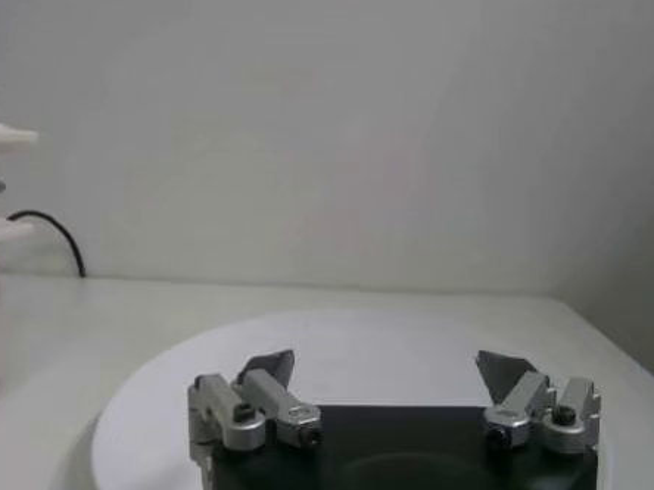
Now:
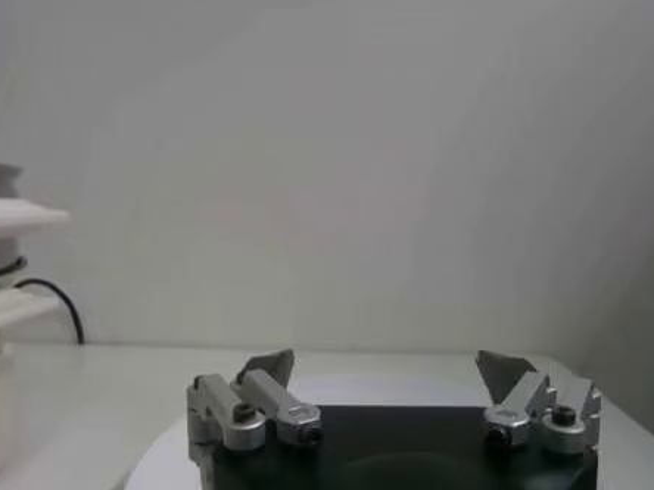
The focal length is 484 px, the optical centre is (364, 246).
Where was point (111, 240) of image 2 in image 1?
[106, 173]
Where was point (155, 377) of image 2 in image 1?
[152, 310]
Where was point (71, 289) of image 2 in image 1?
[69, 222]
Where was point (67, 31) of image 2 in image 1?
out of view
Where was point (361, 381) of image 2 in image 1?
[357, 317]
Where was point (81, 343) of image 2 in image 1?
[80, 277]
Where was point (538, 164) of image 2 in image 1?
[553, 93]
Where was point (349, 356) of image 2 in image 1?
[350, 294]
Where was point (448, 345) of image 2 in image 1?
[451, 284]
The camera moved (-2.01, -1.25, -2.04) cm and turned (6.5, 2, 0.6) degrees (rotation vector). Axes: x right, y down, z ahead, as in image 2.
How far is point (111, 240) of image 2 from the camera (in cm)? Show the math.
Same point in image 1: (106, 173)
Lens distortion: small
Corrected for the turn = (106, 173) rotated by (-6.5, -2, -0.6) degrees = (86, 230)
Disparity in x = 86 - 111 = -25 px
Pixels from centre = 86 - 364 = -278 px
Depth = (focal length × move right - pixels from centre × move ahead) / disparity = (484 × (-2.01) - (-278) × (-2.04)) / (-25) = (-972.84 - 567.12) / (-25) = -1539.96 / (-25) = 61.6 cm
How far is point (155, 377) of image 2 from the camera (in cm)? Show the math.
Same point in image 1: (152, 310)
Lens distortion: small
Corrected for the turn = (152, 310) rotated by (-6.5, -2, -0.6) degrees = (128, 371)
Disparity in x = 128 - 155 = -27 px
Pixels from centre = 128 - 364 = -236 px
Depth = (focal length × move right - pixels from centre × move ahead) / disparity = (484 × (-2.01) - (-236) × (-2.04)) / (-27) = (-972.84 - 481.44) / (-27) = -1454.28 / (-27) = 53.9 cm
